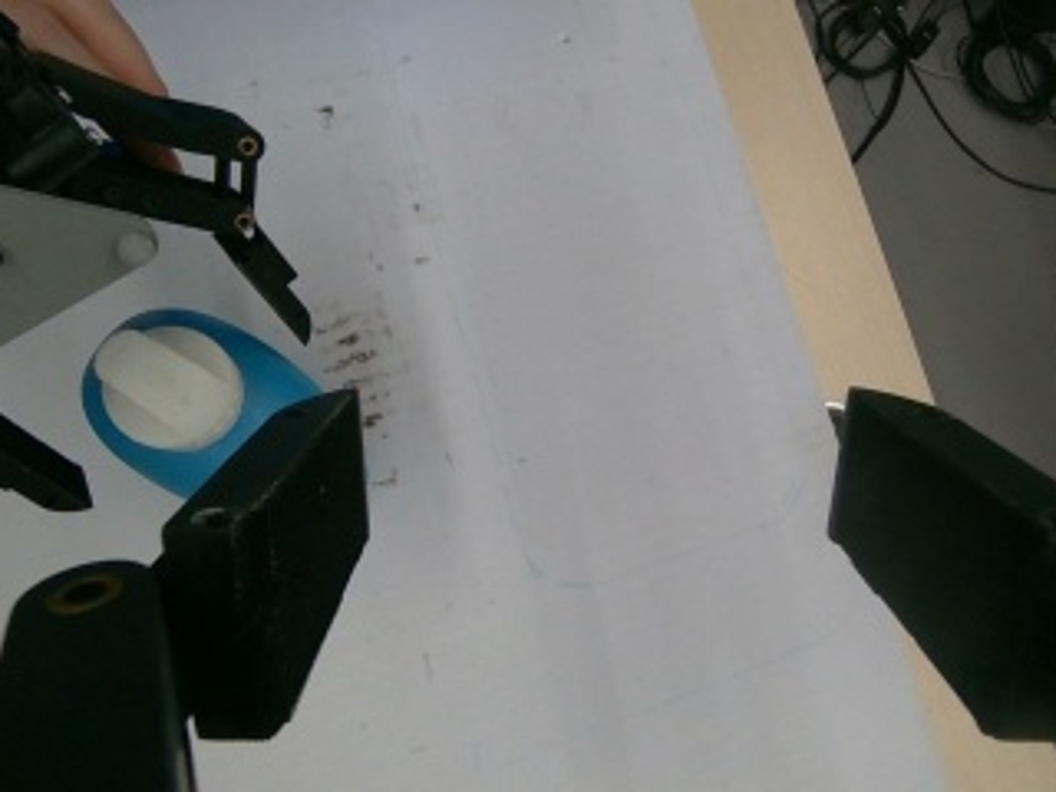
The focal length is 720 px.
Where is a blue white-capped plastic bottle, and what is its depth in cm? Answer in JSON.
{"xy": [186, 384], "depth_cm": 18.4}
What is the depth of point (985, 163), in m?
1.34
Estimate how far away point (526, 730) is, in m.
0.37
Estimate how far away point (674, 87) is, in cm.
45.6
